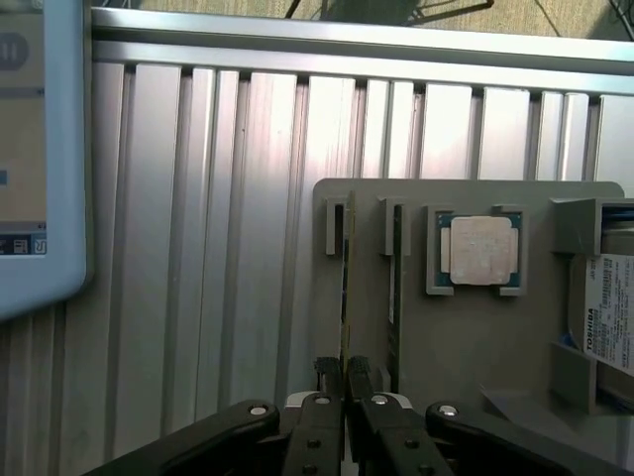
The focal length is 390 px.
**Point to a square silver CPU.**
(480, 251)

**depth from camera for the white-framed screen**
Around 23.8 centimeters.

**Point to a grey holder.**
(466, 328)

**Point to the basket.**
No basket in view.

